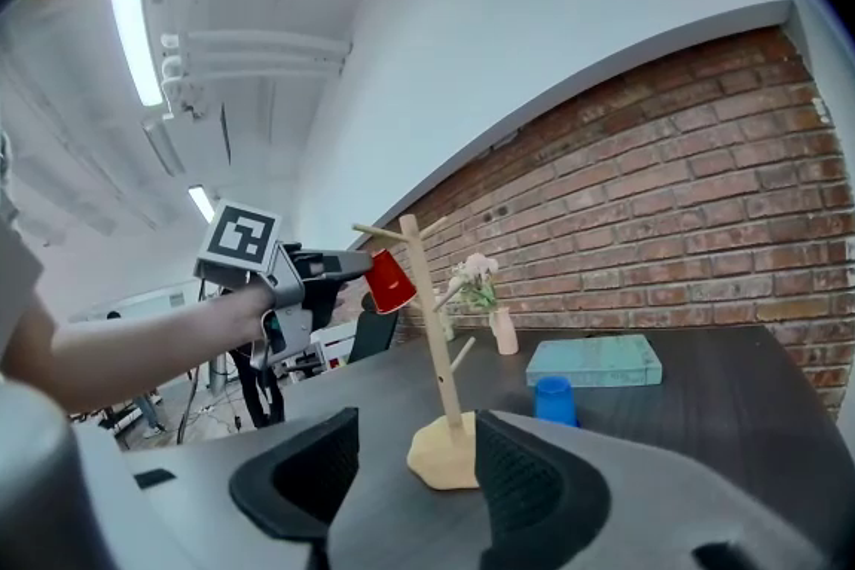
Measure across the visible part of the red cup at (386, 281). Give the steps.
Physical size ≈ 5.4 cm
Edge pixels: (370, 293), (402, 270)
Apparent size = sqrt((402 - 370)^2 + (293 - 270)^2) = 39 px
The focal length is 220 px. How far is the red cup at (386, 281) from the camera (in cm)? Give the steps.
Depth = focal length * physical size / apparent size = 220 * 5.4 / 39 = 30.5 cm
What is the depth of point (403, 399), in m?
0.499
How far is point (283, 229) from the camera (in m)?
4.452
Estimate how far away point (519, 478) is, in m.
0.062
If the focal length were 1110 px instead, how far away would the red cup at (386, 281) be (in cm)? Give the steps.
Depth = focal length * physical size / apparent size = 1110 * 5.4 / 39 = 153.7 cm
